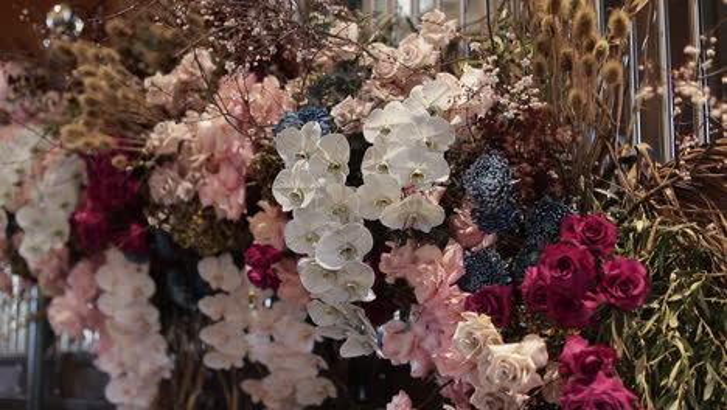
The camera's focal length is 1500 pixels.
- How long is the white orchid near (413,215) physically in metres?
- 0.09 m.
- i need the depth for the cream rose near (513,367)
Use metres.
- 2.02 m.
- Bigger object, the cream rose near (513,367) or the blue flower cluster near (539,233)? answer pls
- The blue flower cluster.
